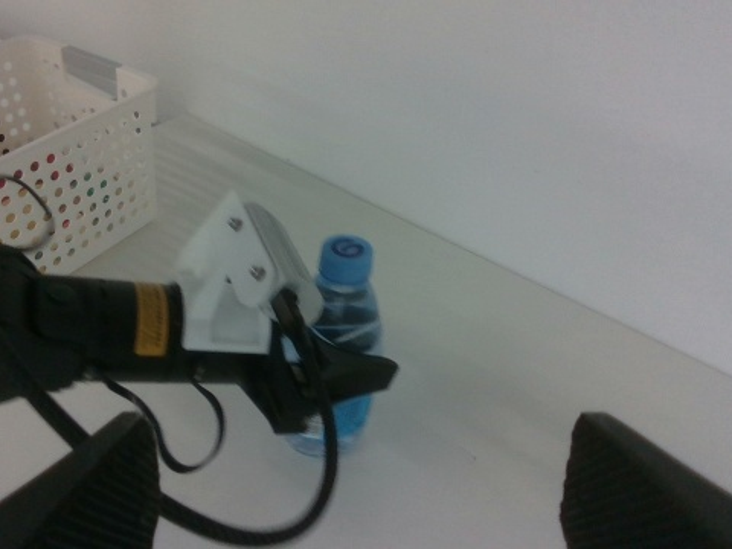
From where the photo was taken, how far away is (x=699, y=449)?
1.702 feet

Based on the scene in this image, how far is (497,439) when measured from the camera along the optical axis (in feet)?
1.68

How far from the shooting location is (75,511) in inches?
3.23

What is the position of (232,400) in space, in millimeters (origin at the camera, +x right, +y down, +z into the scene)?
(-101, 95, 519)

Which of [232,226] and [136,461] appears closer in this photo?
[136,461]

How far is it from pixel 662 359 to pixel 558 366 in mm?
89

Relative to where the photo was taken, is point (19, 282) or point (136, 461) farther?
point (19, 282)

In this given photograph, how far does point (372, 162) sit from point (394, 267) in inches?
4.66

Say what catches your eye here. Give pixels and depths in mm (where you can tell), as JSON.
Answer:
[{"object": "bottle", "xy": [340, 327], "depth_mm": 389}, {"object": "dustbin", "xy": [25, 145]}]

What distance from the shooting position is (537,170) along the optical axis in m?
0.59

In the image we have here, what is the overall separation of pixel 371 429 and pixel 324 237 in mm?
237

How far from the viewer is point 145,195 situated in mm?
650

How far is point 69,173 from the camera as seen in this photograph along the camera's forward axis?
55.1 centimetres

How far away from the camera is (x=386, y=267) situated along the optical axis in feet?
2.15

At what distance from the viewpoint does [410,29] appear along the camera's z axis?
59.6 cm

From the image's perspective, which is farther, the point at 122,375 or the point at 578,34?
the point at 578,34

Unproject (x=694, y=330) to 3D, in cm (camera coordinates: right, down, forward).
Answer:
(26.6, 4.5, 57.9)

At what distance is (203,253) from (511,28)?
1.059ft
